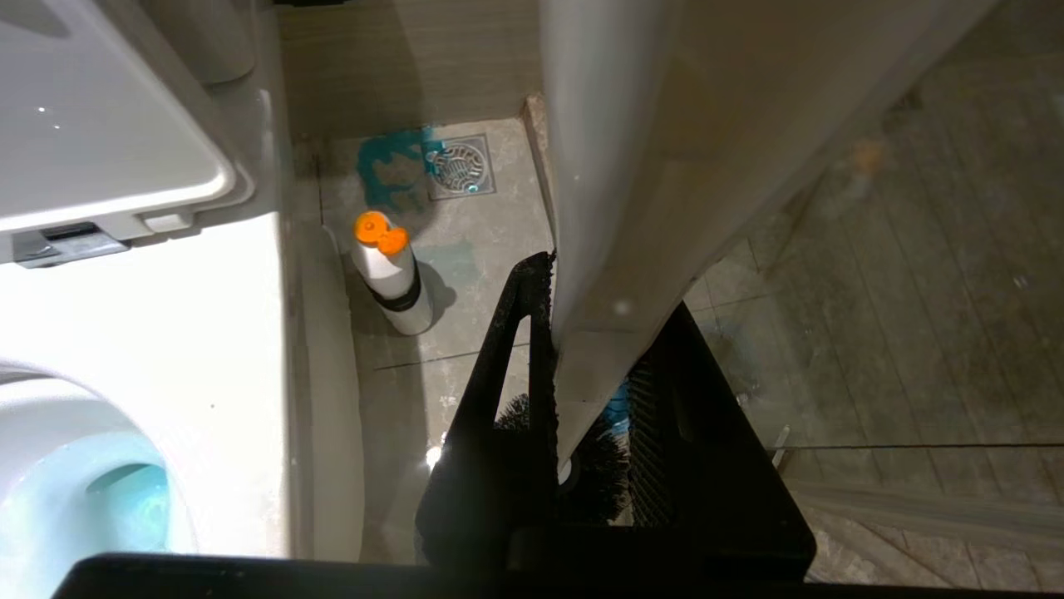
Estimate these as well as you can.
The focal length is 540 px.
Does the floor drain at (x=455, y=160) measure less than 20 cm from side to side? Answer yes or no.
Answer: Yes.
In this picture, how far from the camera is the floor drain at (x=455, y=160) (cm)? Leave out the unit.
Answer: 82.8
